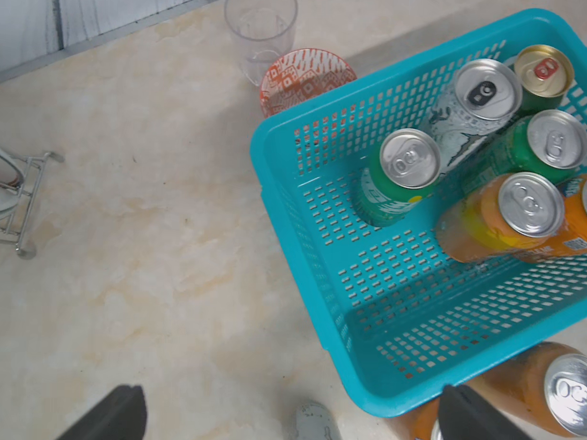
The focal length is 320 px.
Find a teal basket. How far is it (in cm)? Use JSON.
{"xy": [419, 319], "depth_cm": 35.0}
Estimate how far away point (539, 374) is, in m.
0.24
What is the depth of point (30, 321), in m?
0.36
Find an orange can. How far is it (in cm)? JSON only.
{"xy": [508, 215], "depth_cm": 26.4}
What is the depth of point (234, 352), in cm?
35.2
